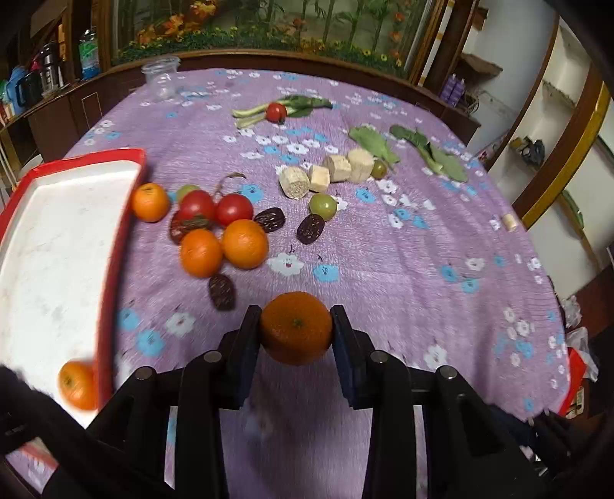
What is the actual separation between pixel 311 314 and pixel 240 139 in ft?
0.857

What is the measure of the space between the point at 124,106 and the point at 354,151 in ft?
1.488

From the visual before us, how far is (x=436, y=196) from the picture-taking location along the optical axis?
0.953ft

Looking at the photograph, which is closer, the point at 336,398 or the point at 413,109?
the point at 336,398

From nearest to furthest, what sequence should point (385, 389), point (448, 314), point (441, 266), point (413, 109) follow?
point (385, 389), point (448, 314), point (441, 266), point (413, 109)

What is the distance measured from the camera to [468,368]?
0.504 ft

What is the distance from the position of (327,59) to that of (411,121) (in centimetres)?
84.6

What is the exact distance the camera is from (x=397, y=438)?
0.138 feet

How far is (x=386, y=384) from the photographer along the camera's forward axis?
63mm

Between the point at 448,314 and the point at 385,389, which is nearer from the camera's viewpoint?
the point at 385,389

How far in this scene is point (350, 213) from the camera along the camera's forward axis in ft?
0.762

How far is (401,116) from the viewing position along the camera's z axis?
0.483 metres

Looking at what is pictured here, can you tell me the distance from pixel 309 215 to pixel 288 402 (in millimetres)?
147

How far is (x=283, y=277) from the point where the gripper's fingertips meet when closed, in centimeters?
5.1

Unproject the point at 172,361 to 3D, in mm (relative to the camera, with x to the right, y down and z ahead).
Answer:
(-80, 71, 127)

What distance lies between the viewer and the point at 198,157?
24.6cm

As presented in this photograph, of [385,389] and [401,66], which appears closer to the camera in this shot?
[385,389]

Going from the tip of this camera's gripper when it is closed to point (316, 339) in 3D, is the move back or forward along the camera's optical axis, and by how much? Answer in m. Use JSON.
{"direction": "back", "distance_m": 0.032}

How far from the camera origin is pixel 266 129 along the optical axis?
0.303 metres

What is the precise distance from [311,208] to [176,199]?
12.4 cm

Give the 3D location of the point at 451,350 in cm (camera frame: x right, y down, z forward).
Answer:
(13.9, 8.7, 16.3)

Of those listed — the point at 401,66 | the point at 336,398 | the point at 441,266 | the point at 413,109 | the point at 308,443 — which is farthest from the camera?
the point at 401,66

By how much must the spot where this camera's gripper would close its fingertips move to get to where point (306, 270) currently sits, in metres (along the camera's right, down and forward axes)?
(0.009, -0.020, 0.056)

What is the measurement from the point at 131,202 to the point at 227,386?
0.587ft

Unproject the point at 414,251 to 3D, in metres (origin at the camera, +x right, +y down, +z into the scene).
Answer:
(0.121, 0.000, 0.218)

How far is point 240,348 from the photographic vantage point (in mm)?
84

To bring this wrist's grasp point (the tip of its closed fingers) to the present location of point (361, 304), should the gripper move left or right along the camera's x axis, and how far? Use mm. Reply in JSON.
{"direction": "right", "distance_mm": 52}
